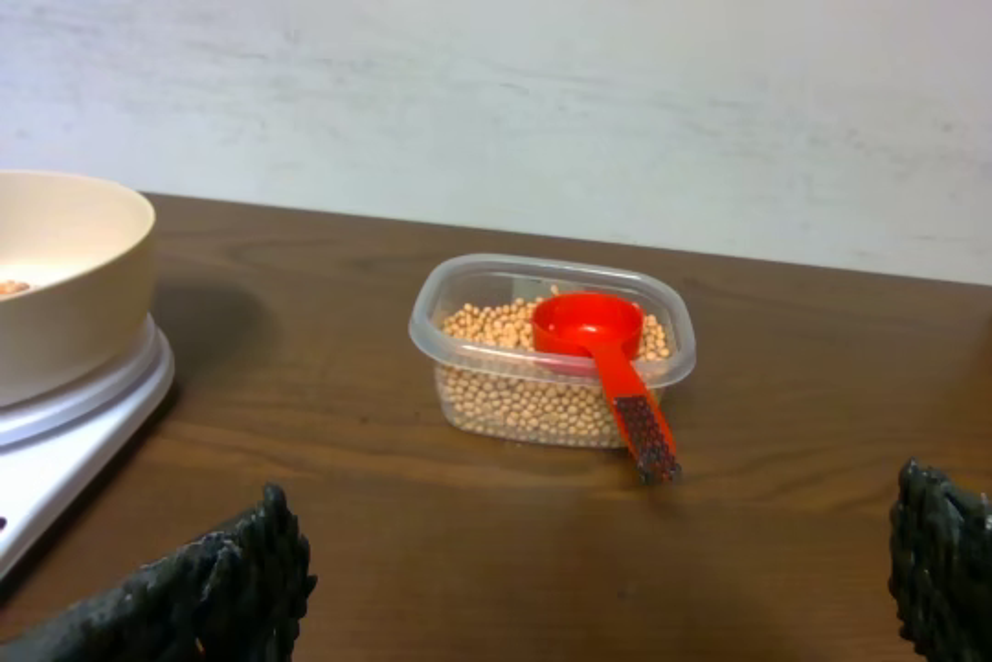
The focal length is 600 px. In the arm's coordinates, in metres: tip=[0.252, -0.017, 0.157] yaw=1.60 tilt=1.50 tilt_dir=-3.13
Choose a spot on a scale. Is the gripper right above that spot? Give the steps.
Scale: at (67, 429)
Where the gripper would land: below the picture
Offset right in the picture ≈ -0.229 m
Offset up in the picture ≈ 0.155 m
Picture right, in the arm's axes = (cos(yaw), sin(yaw)) = (cos(1.60), sin(1.60)) = (-0.029, 1.000)
Picture up, in the arm's axes = (-sin(yaw), cos(yaw)) = (-1.000, -0.029)
Move = offset right × picture right + offset up × picture up = -0.229 × (-0.029, 1.000) + 0.155 × (-1.000, -0.029) = (-0.148, -0.233) m
Target = tip + move = (0.252, -0.017) + (-0.148, -0.233) = (0.104, -0.250) m
Distance to move = √((-0.148)² + (-0.233)²) = 0.276 m
Lined up (within 0.02 m)? 0.276 ≥ 0.02, so no
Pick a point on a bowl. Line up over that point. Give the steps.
Bowl: at (76, 219)
Where the gripper would land: below the picture
Offset right in the picture ≈ -0.283 m
Offset up in the picture ≈ 0.257 m
Picture right, in the arm's axes = (cos(yaw), sin(yaw)) = (cos(1.60), sin(1.60)) = (-0.029, 1.000)
Picture up, in the arm's axes = (-sin(yaw), cos(yaw)) = (-1.000, -0.029)
Move = offset right × picture right + offset up × picture up = -0.283 × (-0.029, 1.000) + 0.257 × (-1.000, -0.029) = (-0.249, -0.290) m
Target = tip + move = (0.252, -0.017) + (-0.249, -0.290) = (0.003, -0.307) m
Distance to move = √((-0.249)² + (-0.290)²) = 0.382 m
Lined up before moving (within 0.02 m)? 0.382 ≥ 0.02, so no
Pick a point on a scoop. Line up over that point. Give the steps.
Scoop: at (585, 322)
Where the gripper would land: below the picture
Offset right in the picture ≈ 0.014 m
Offset up in the picture ≈ 0.249 m
Picture right, in the arm's axes = (cos(yaw), sin(yaw)) = (cos(1.60), sin(1.60)) = (-0.029, 1.000)
Picture up, in the arm's axes = (-sin(yaw), cos(yaw)) = (-1.000, -0.029)
Move = offset right × picture right + offset up × picture up = 0.014 × (-0.029, 1.000) + 0.249 × (-1.000, -0.029) = (-0.249, 0.007) m
Target = tip + move = (0.252, -0.017) + (-0.249, 0.007) = (0.003, -0.010) m
Distance to move = √((-0.249)² + 0.007²) = 0.249 m
Lined up before moving (within 0.02 m)? 0.249 ≥ 0.02, so no
